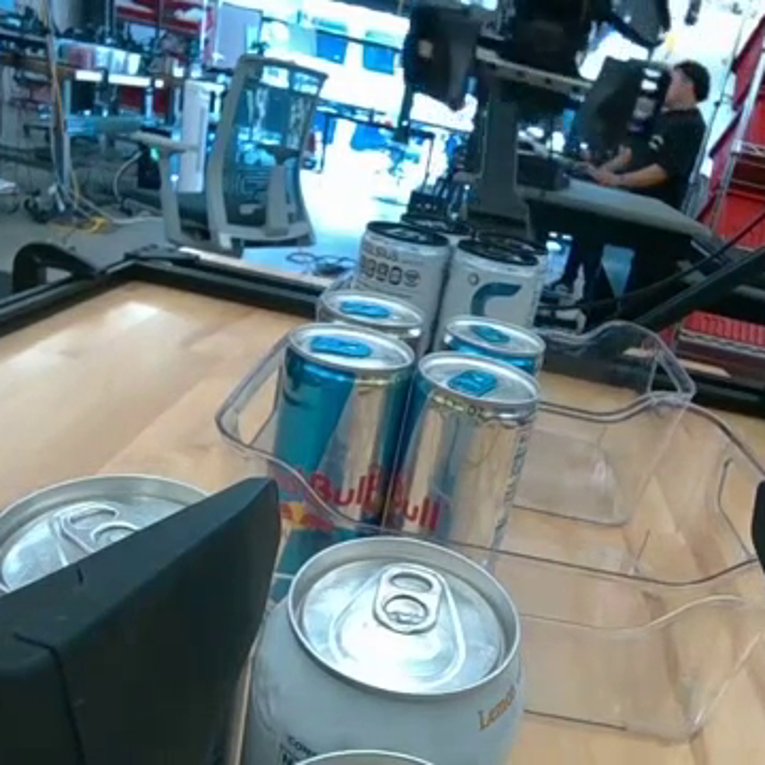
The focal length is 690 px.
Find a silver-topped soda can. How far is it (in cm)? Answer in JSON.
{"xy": [472, 400], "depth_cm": 27.3}
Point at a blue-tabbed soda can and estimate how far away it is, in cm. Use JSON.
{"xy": [491, 338], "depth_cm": 33.9}
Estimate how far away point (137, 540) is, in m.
0.079
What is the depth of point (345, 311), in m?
0.325
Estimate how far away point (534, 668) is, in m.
0.323
